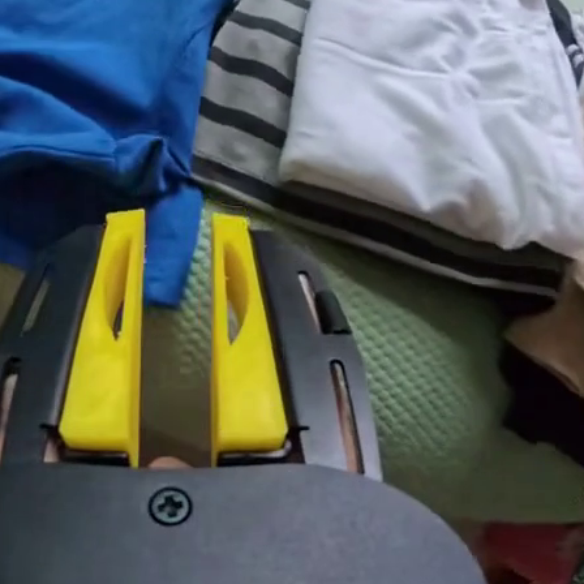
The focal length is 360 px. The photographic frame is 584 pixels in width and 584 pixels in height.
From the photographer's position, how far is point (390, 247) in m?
0.197

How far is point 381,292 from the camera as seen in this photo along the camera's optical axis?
211mm

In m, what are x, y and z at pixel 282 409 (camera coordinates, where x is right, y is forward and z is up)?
(-0.001, 0.072, -0.023)

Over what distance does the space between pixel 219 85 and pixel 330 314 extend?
0.174 metres

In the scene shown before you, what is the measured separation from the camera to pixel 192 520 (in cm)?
4.8

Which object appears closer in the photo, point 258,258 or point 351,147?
point 258,258

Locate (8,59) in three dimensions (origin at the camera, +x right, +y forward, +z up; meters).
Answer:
(-0.195, 0.169, 0.164)

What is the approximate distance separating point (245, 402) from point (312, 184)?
0.505 feet

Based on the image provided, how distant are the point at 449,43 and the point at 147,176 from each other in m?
0.218

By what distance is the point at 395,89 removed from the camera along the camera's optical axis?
0.638 ft

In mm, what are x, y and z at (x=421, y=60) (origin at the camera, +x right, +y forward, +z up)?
(91, 201, 139)

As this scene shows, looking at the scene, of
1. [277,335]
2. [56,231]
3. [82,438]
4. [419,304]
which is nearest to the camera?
[82,438]

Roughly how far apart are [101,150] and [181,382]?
0.439 ft

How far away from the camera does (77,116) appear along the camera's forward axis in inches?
6.91

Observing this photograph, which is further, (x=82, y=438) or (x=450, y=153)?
(x=450, y=153)

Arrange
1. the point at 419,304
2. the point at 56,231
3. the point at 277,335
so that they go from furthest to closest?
the point at 419,304 → the point at 56,231 → the point at 277,335

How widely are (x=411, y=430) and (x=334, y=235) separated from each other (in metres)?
0.125

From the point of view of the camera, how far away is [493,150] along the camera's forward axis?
19.0cm

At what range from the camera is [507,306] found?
0.225m

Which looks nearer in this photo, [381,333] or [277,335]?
[277,335]

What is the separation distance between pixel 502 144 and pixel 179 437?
25.6 centimetres

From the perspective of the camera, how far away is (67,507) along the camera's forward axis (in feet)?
0.141

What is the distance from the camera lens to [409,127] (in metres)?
0.189
